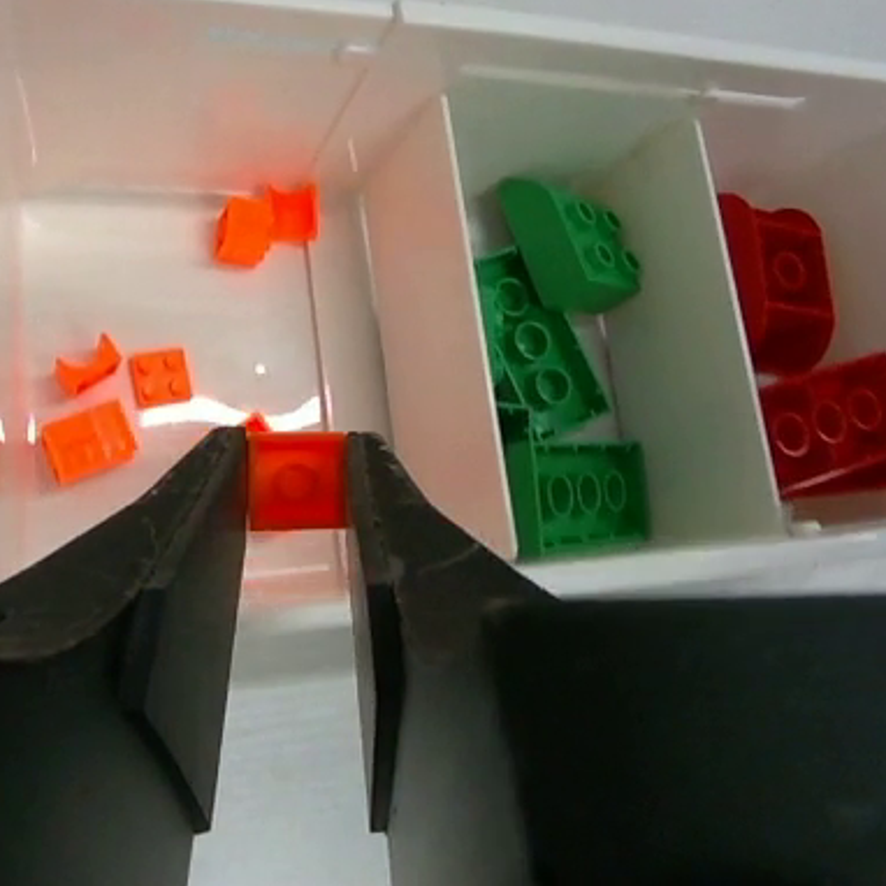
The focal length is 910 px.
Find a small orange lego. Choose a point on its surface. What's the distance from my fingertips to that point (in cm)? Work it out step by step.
Where the fingertips would meet: pixel (308, 450), depth ~ 14.9 cm
Small orange lego: pixel (298, 481), depth ~ 14.1 cm
Forward = object depth - fingertip depth = 14.1 - 14.9 = -0.8 cm
Right of the fingertips ~ -0.1 cm
Down from the fingertips ~ 0.4 cm
Total distance = sqrt(forward**2 + right**2 + down**2) = sqrt((-0.8)**2 + (-0.1)**2 + 0.4**2) = 0.9 cm
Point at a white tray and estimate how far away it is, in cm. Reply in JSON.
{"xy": [179, 15], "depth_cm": 20.8}
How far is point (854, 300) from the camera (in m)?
0.309
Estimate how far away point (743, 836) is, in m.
0.029
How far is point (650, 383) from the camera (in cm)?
29.7
